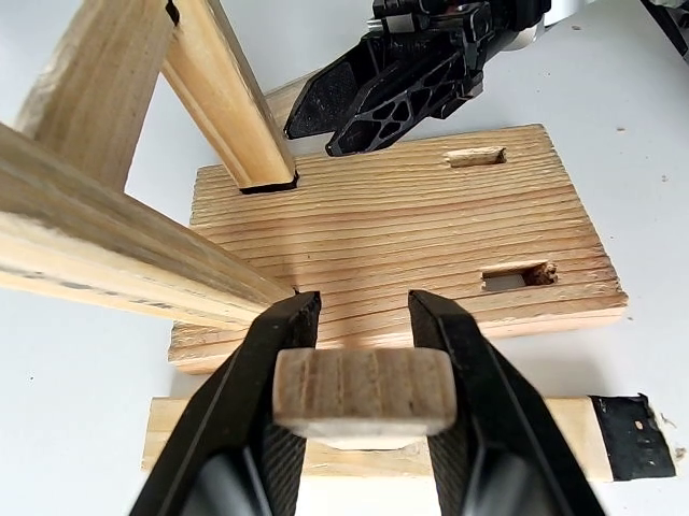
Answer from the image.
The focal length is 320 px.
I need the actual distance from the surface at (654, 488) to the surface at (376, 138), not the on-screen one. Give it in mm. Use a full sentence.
The surface at (654, 488) and the surface at (376, 138) sit about 199 mm from each other.
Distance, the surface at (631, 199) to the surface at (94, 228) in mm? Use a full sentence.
The surface at (631, 199) and the surface at (94, 228) sit about 268 mm from each other.
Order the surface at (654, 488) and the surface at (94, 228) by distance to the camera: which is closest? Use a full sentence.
Between the surface at (94, 228) and the surface at (654, 488), the nearer to the camera turns out to be the surface at (94, 228).
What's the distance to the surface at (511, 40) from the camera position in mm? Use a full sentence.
The distance between the lens and the surface at (511, 40) is 169 mm.
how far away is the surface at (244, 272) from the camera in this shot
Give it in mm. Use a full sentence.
The surface at (244, 272) has a depth from the camera of 125 mm.
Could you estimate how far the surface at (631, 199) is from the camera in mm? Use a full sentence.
The surface at (631, 199) lies at roughly 205 mm from the camera.
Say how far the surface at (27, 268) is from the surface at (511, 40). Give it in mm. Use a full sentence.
distance from the surface at (27, 268) to the surface at (511, 40) is roughly 216 mm
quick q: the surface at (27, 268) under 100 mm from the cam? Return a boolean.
True
